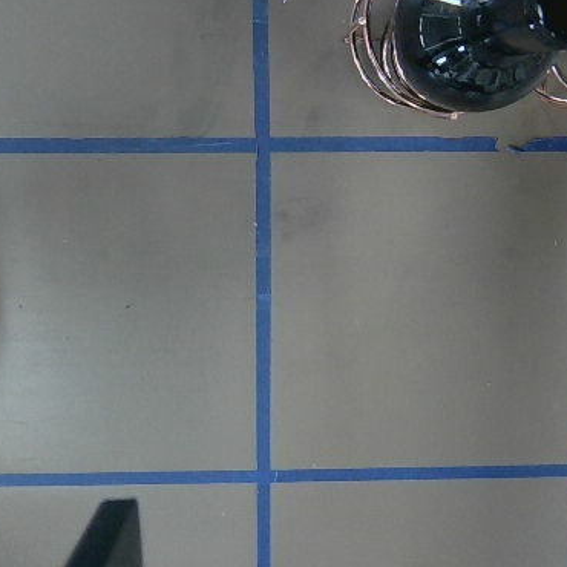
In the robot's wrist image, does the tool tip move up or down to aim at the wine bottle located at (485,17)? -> Up
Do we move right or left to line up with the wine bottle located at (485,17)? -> Right
